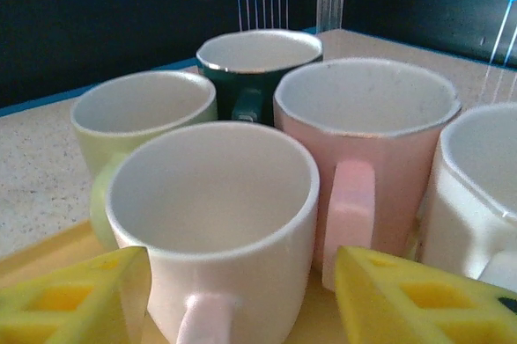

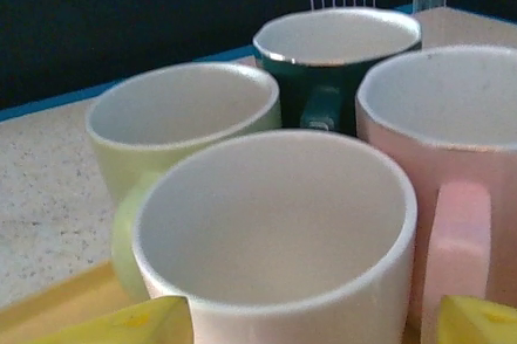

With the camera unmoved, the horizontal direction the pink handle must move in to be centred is left.
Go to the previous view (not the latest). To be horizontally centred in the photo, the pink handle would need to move left.
